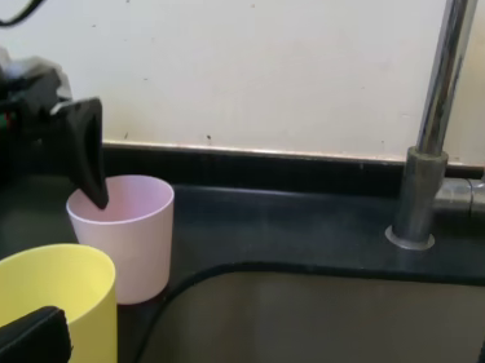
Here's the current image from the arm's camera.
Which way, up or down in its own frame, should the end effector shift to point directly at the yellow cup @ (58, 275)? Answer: down
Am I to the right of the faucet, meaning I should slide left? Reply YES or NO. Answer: NO
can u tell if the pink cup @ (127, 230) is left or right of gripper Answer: left
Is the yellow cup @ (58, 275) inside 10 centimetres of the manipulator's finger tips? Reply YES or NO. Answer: NO
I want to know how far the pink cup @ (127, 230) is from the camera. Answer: approximately 28.9 centimetres
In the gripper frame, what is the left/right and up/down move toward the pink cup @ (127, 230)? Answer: 10.3 centimetres to the left, 8.4 centimetres down
